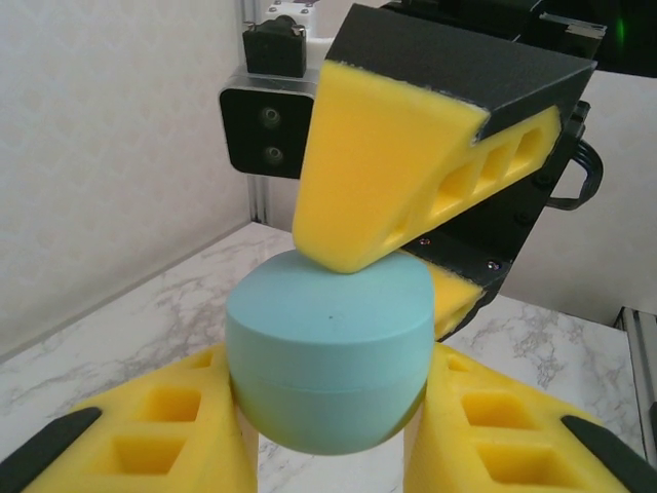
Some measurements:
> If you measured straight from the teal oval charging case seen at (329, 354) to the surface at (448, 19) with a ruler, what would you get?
Close to 10.3 centimeters.
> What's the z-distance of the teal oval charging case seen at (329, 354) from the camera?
Its depth is about 6.3 centimeters.
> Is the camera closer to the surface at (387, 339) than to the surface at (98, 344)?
yep
